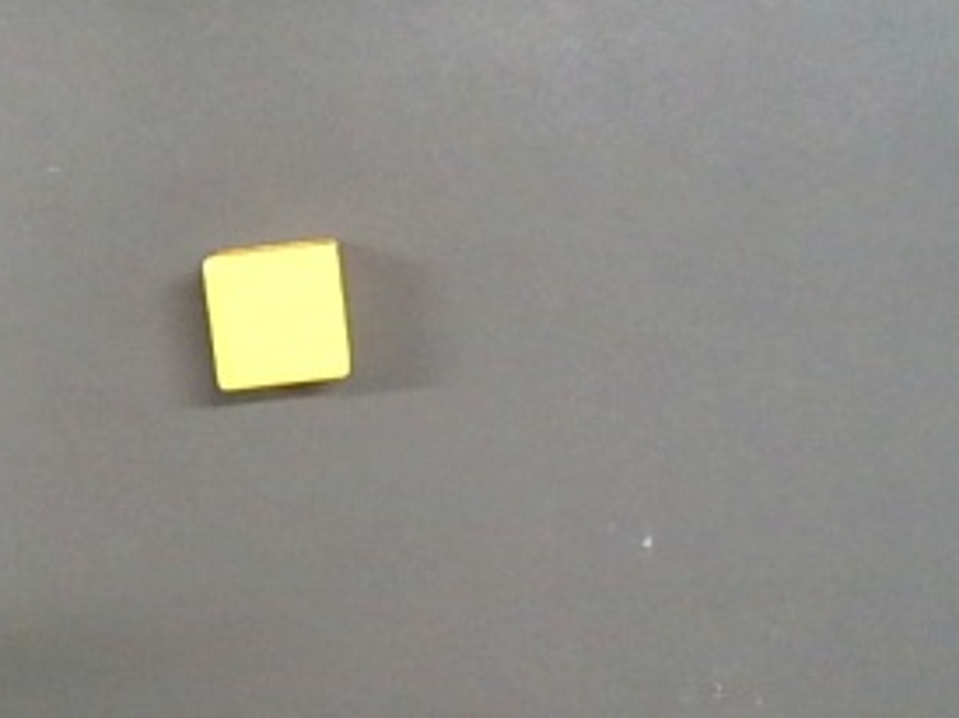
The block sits 514 mm from the camera.
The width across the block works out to 51 mm.
